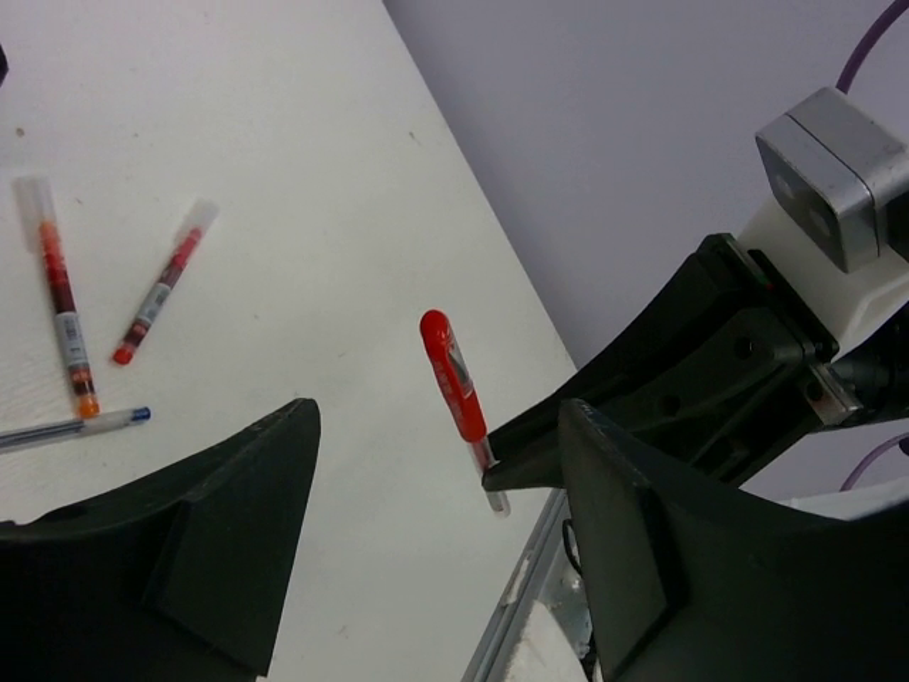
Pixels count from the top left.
> How far must the end effector move forward until its tips are level with the red pen at (459, 381)?
2.1cm.
